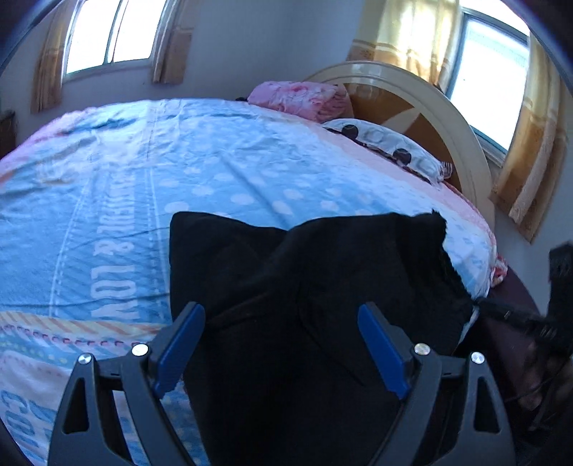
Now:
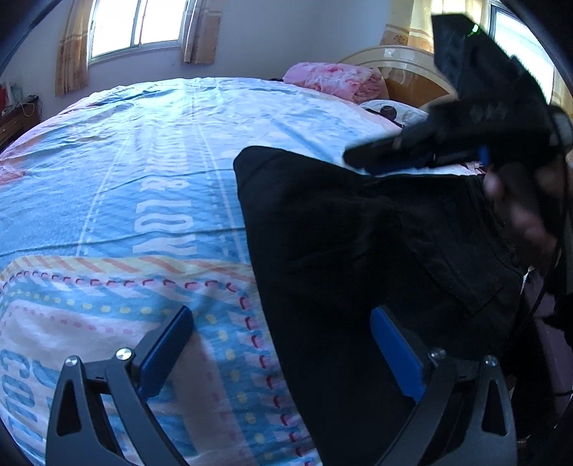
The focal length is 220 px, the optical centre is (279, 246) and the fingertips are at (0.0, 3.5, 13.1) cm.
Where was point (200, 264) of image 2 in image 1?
[141, 327]
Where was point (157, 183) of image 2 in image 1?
[107, 247]
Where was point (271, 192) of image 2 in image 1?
[192, 261]
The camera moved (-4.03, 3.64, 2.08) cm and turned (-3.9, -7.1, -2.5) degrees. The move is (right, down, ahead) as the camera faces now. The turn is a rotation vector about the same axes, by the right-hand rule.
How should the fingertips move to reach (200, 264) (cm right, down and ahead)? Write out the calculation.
Same point in image 1: (141, 327)
Lens distortion: too large to triangulate
Depth by eye ≈ 12.7 cm
Right of the camera ≈ -4.8 cm
Down from the camera ≈ 1.1 cm
From the fingertips = (right, down, depth) − fingertips = (-4.8, 1.1, 12.7) − (0.0, 3.5, 13.1) = (-4.8, -2.4, -0.4) cm
Would the fingertips close on that exact spot? no
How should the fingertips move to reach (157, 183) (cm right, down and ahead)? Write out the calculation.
Same point in image 1: (107, 247)
Lens distortion: too large to triangulate
Depth by eye ≈ 17.1 cm
Right of the camera ≈ -11.0 cm
Down from the camera ≈ -5.6 cm
From the fingertips = (right, down, depth) − fingertips = (-11.0, -5.6, 17.1) − (0.0, 3.5, 13.1) = (-11.0, -9.1, 4.0) cm
Would the fingertips close on that exact spot? no
